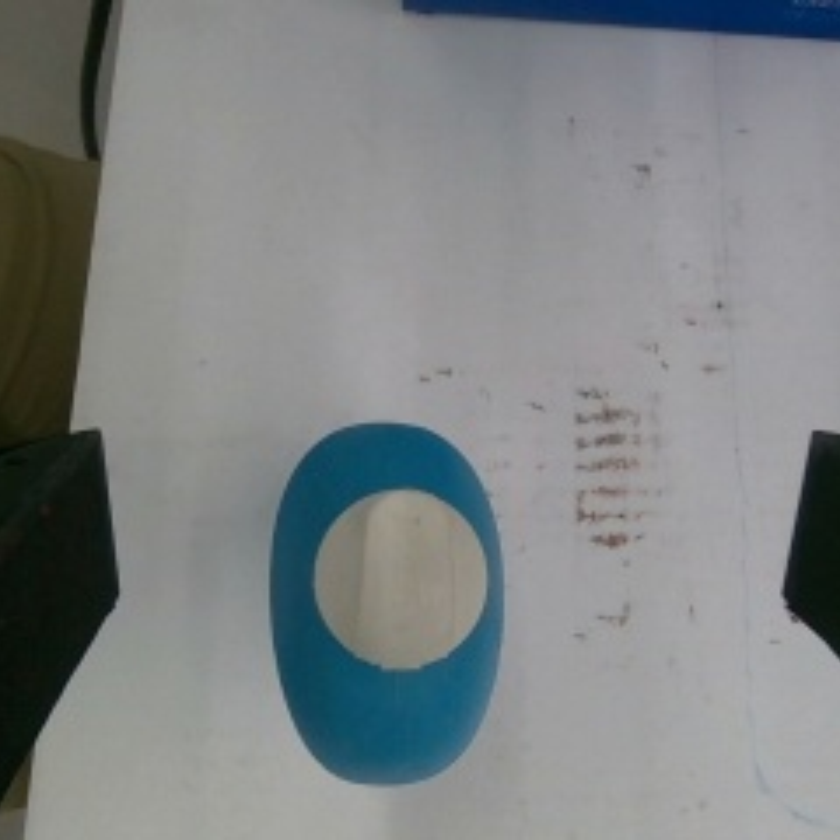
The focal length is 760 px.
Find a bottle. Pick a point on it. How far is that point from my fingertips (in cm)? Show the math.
Where the fingertips would meet: at (436, 463), depth ≈ 11.2 cm
Bottle: at (390, 736), depth ≈ 16.5 cm
Ahead = object depth - fingertip depth = 16.5 - 11.2 = 5.3 cm
Right of the fingertips ≈ -0.6 cm
Down from the fingertips ≈ 6.3 cm
Distance = √(ahead² + right² + down²) = √(5.3² + (-0.6)² + 6.3²) = 8.3 cm
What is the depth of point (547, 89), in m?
0.375
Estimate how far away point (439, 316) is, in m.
0.351
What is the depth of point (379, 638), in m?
0.140
